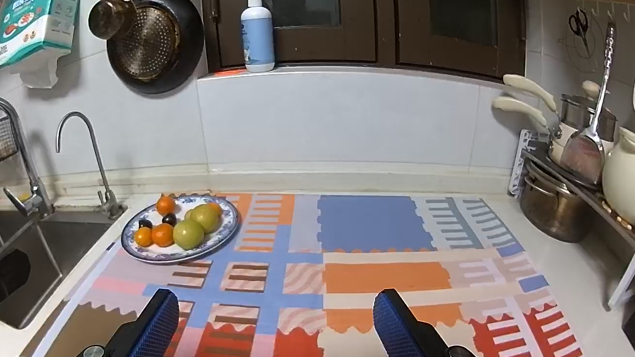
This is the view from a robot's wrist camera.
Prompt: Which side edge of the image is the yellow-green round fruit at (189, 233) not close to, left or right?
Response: right

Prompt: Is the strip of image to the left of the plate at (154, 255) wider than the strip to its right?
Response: no

